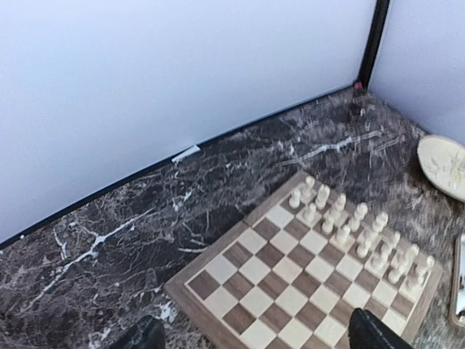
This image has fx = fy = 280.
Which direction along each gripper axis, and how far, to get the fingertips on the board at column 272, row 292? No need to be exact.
Right by 2 cm, down by 17 cm, forward by 18 cm

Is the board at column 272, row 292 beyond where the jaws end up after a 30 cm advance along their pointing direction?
No

